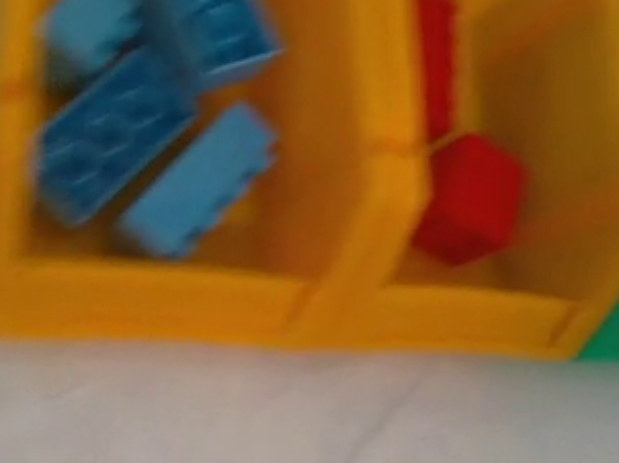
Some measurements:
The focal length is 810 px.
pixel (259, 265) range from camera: 305 millimeters.
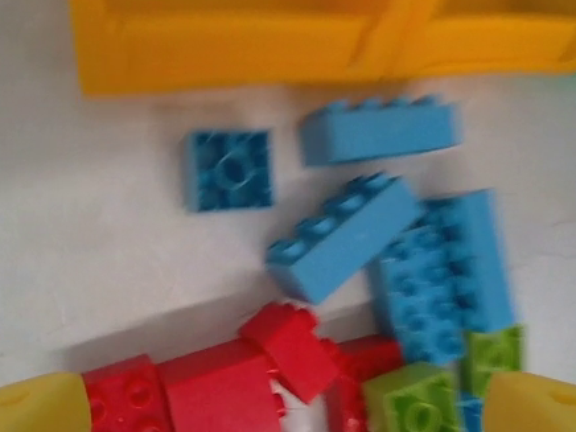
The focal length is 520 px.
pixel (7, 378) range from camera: 188 millimeters.
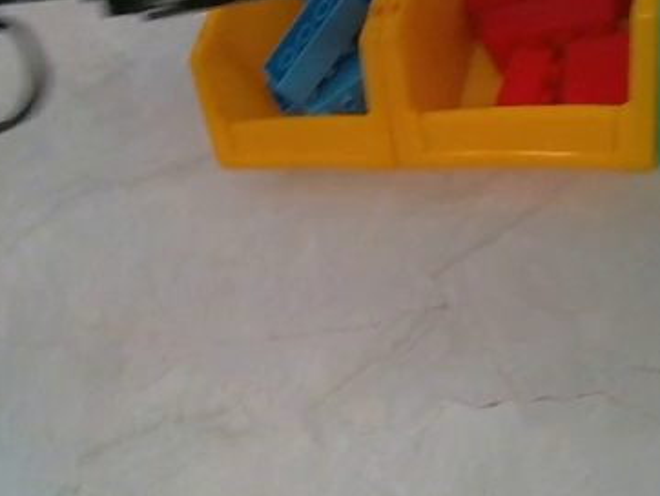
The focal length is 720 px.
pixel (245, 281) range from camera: 416 millimeters.
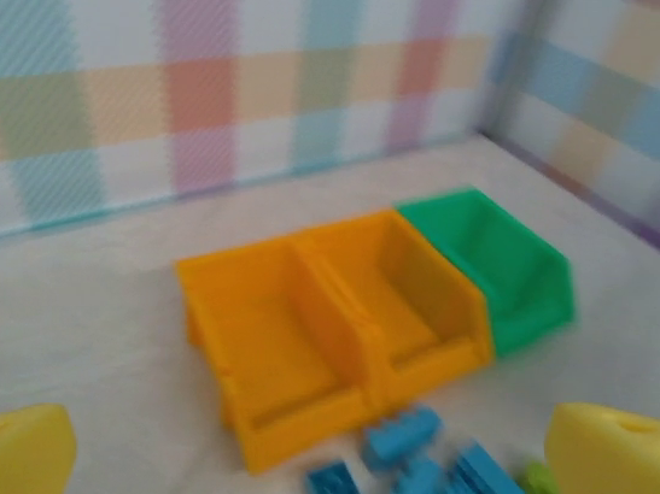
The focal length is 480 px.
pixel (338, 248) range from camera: 498 millimeters.
